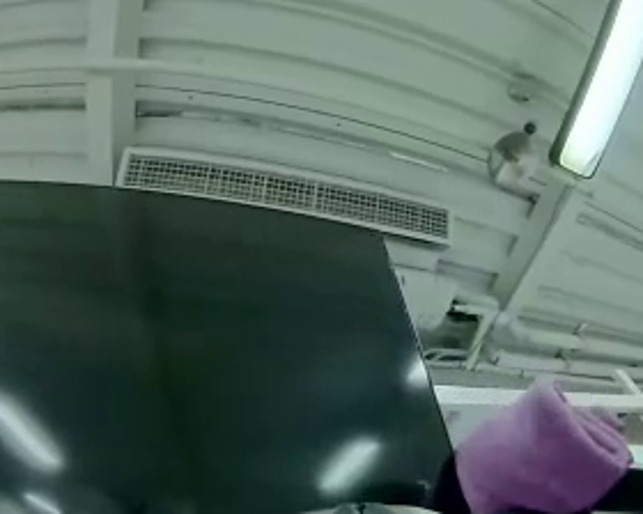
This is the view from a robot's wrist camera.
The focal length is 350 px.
[request] Give me the depth of the point at (527, 58). No need to be exact.
[reply] Around 1.3 metres.
[request] Which one's further back, the point at (579, 361) or the point at (520, 448)?
[reply] The point at (579, 361).
[request] What's the range from the camera to the point at (618, 138)? No need to be exact.
[reply] Around 1.4 metres.
[request] If you stretched a string from the point at (579, 361) straight to the point at (634, 166), how long would it be? No need to be exact.
[reply] Around 1.1 metres.
[request] Measure how far the point at (458, 253) and the point at (527, 58) are from each other. No need to be exact.
[reply] Around 0.9 metres.
